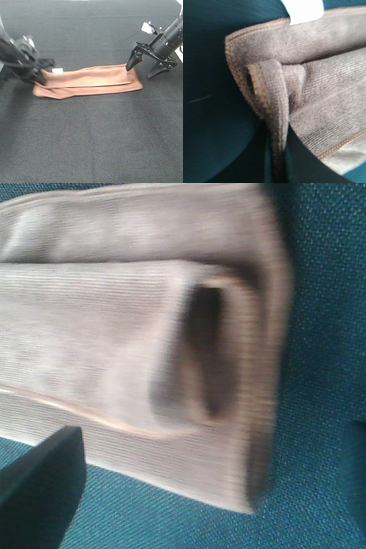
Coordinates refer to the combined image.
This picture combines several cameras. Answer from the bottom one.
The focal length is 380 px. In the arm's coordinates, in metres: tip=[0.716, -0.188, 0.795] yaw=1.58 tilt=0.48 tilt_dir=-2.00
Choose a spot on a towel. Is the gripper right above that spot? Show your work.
Towel: at (119, 336)
Spot straight below the gripper: (245, 419)
Offset right in the image ≈ -0.054 m
Offset up in the image ≈ 0.030 m
Image right, in the arm's axes = (cos(yaw), sin(yaw)) = (cos(1.58), sin(1.58)) = (-0.009, 1.000)
Image up, in the arm's axes = (-sin(yaw), cos(yaw)) = (-1.000, -0.009)
Move = offset right × image right + offset up × image up = -0.054 × (-0.009, 1.000) + 0.030 × (-1.000, -0.009) = (-0.030, -0.054) m
New position = tip + move = (0.716, -0.188) + (-0.030, -0.054) = (0.686, -0.242) m
Distance to move = √((-0.030)² + (-0.054)²) = 0.062 m
Lined up (within 0.02 m)? 0.062 ≥ 0.02, so no
